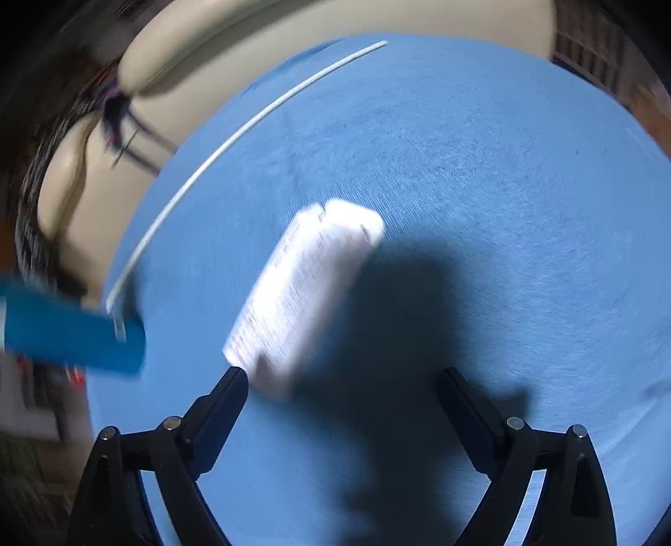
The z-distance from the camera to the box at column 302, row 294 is 0.15 m.
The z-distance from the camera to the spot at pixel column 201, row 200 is 0.22 m.
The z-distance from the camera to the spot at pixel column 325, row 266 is 0.15 m.
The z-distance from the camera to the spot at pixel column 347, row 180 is 0.16 m.
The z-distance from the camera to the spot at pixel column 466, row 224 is 0.12 m.
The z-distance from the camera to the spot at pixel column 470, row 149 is 0.13 m.
